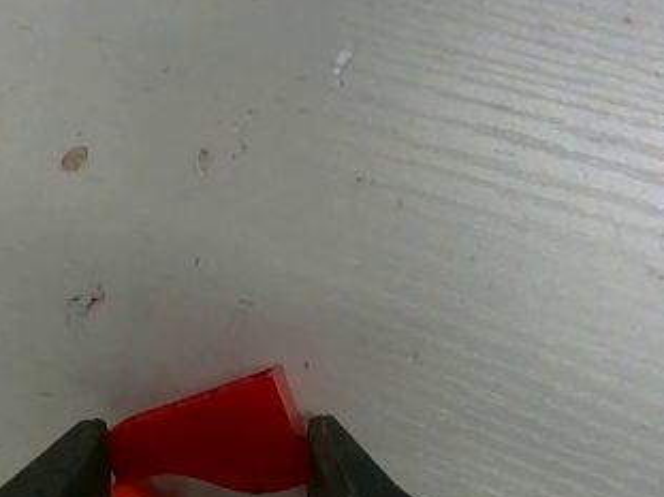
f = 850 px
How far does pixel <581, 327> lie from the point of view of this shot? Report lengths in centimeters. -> 15.0
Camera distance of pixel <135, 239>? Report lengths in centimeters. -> 15.5
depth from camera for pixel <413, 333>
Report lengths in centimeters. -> 15.2
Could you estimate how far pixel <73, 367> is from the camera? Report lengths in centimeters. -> 15.5
